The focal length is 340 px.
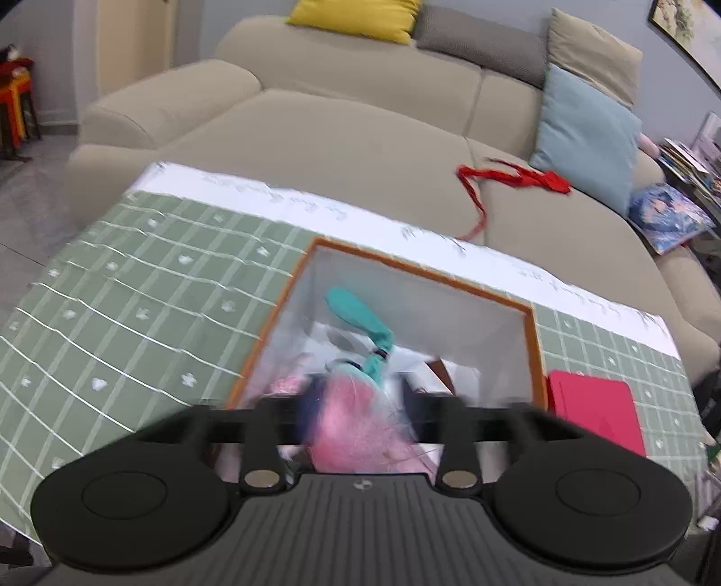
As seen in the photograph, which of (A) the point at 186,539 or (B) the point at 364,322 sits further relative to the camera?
(B) the point at 364,322

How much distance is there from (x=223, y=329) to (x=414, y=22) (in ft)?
3.777

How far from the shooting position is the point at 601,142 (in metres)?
0.799

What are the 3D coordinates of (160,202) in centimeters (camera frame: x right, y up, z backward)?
(-30.5, 14.9, -42.9)

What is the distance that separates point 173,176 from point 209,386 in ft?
1.320

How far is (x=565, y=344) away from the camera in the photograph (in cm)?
42.0

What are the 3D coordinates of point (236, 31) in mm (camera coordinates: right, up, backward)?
(-450, 971, -858)

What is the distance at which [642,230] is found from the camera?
827 mm

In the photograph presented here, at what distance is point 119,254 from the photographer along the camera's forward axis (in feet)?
1.138

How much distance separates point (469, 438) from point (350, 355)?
261mm

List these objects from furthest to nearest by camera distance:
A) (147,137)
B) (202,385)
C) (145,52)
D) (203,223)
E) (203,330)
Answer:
(145,52) → (147,137) → (203,223) → (203,330) → (202,385)

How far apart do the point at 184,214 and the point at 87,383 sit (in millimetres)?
274

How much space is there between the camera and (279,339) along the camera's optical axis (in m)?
0.230

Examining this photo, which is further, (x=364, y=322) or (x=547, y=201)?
(x=547, y=201)

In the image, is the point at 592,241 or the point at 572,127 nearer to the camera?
the point at 592,241

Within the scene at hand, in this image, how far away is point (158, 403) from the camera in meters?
0.251

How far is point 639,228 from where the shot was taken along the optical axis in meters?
0.841

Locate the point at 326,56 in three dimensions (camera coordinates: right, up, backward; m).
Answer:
(-0.117, 0.804, -0.888)

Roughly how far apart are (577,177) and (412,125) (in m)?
0.540

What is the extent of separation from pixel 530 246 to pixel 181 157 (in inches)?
27.62

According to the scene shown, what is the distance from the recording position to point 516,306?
275mm

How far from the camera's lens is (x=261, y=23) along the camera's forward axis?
0.854 meters

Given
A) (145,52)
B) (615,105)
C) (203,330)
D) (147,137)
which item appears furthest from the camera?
(145,52)
